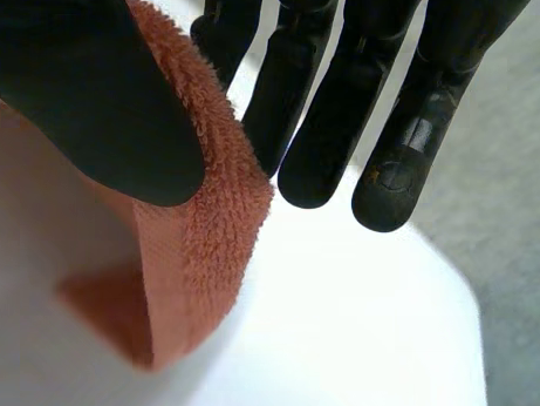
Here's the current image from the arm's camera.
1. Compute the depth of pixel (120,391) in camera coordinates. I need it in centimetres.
22.8
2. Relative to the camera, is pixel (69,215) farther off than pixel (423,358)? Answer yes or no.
No.
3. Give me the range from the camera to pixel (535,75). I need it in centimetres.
58.0
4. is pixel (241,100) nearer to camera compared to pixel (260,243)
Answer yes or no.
No.
